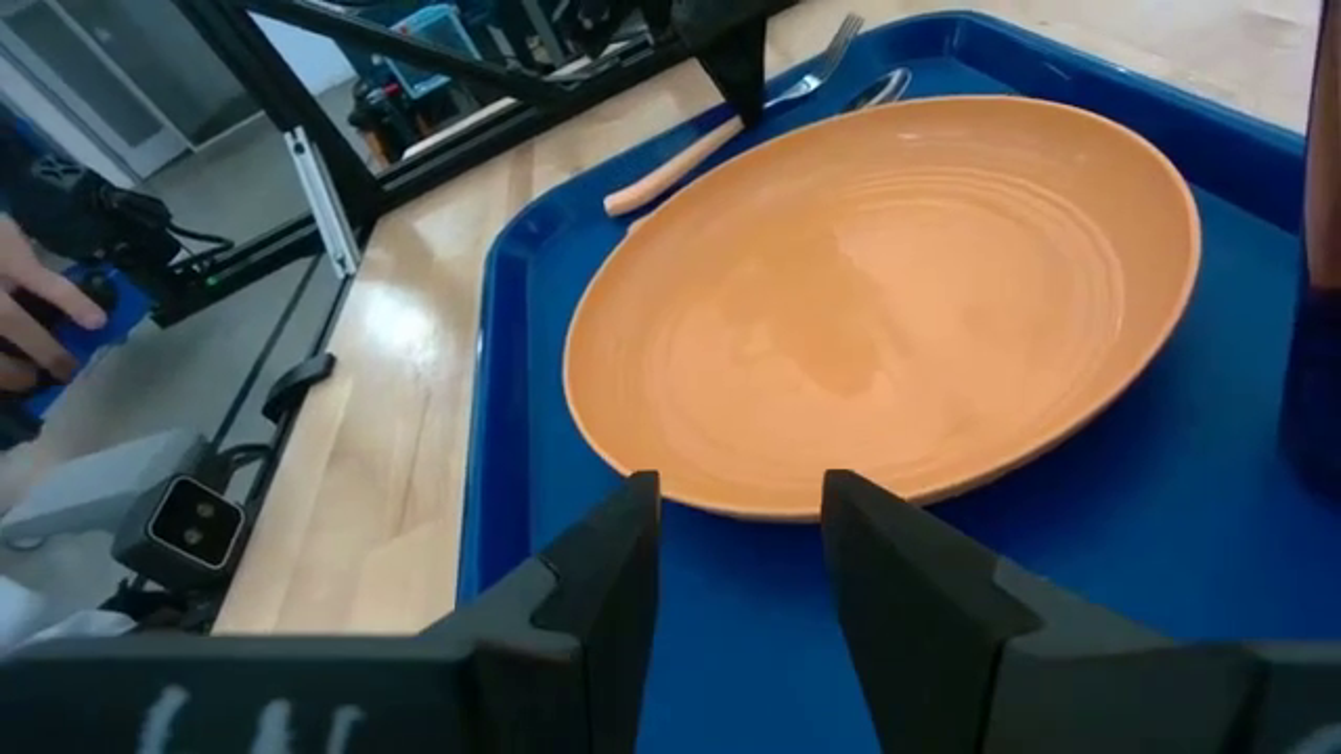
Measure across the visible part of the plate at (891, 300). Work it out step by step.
Physical span ~ 22.2 cm
Edge pixels: (572, 413), (1192, 207)
Span in the image = sqrt((1192 - 572)**2 + (413 - 207)**2) = 653 px
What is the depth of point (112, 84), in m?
3.928
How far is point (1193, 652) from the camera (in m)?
0.038
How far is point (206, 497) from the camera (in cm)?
35.5
